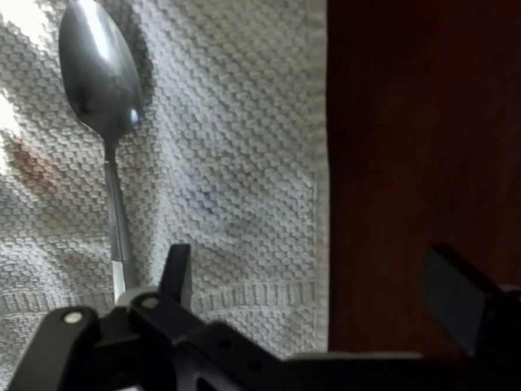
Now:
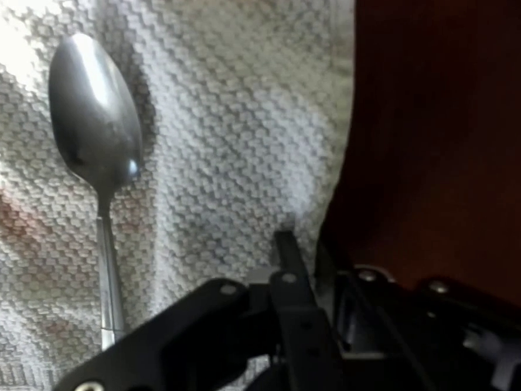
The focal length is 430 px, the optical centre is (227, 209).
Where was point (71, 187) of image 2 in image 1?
[81, 136]
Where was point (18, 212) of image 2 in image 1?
[36, 159]
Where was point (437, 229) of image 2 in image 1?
[399, 167]
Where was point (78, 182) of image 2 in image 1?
[87, 131]
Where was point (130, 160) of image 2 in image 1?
[132, 110]
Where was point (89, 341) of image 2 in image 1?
[102, 271]
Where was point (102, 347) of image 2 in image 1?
[112, 277]
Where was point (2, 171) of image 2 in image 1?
[20, 122]
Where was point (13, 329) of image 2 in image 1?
[36, 262]
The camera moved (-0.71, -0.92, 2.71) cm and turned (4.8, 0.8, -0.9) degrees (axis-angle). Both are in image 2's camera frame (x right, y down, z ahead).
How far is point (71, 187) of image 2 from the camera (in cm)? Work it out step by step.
Match in image 1: (81, 136)
Lens distortion: small
With the camera's turn undone = (81, 136) rotated by (-4.8, -0.8, 0.9) degrees = (77, 170)
Parallax in y = 170 - 187 = -17 px
Pixels from centre = 170 - 209 = -39 px
Depth = (focal length × move down - pixels from centre × move ahead) / parallax = (430 × (-0.92) - (-39) × 2.71) / (-17) = (-395.6 - (-105.69)) / (-17) = -289.91 / (-17) = 17.1 cm
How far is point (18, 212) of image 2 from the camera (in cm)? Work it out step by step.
Match in image 1: (36, 159)
Lens distortion: small
With the camera's turn undone = (36, 159) rotated by (-4.8, -0.8, 0.9) degrees = (31, 192)
Parallax in y = 192 - 212 = -20 px
Pixels from centre = 192 - 209 = -17 px
Depth = (focal length × move down - pixels from centre × move ahead) / parallax = (430 × (-0.92) - (-17) × 2.71) / (-20) = (-395.6 - (-46.07)) / (-20) = -349.53 / (-20) = 17.5 cm
